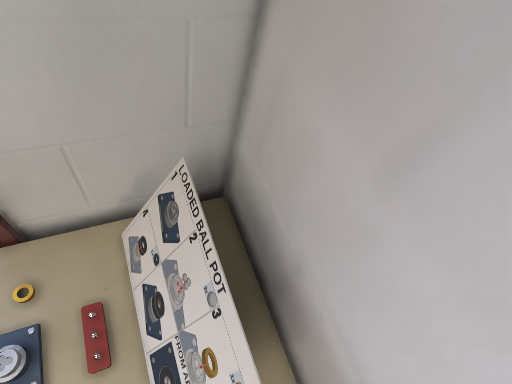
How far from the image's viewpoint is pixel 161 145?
64.5cm

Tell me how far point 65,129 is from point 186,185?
221 millimetres

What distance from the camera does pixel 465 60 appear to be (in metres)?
0.22

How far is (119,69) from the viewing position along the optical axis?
18.54 inches

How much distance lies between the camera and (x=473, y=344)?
0.26 m

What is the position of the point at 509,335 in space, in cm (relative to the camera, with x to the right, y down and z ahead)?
(19.1, 10.8, 23.4)

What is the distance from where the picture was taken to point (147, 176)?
714 mm

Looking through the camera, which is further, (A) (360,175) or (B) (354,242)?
(B) (354,242)

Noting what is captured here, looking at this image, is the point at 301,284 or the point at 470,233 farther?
the point at 301,284

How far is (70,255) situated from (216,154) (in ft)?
1.33

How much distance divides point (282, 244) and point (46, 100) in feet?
1.50

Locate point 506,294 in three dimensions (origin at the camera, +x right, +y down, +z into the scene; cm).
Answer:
(18.5, 7.6, 22.9)

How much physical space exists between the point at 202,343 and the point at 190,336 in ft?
0.11

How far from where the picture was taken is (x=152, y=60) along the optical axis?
1.571 ft

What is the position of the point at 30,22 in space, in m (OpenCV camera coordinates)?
(-0.275, -0.207, 0.378)

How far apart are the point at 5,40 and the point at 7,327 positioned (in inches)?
21.23

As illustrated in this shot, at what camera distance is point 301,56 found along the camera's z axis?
403mm

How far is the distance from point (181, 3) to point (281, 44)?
14.8 cm

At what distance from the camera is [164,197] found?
2.047 feet

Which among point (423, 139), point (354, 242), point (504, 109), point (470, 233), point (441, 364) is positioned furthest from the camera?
point (354, 242)

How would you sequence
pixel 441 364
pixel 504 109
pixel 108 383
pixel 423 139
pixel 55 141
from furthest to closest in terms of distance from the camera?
1. pixel 108 383
2. pixel 55 141
3. pixel 441 364
4. pixel 423 139
5. pixel 504 109

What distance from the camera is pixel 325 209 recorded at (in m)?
0.43

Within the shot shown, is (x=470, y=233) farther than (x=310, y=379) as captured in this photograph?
No
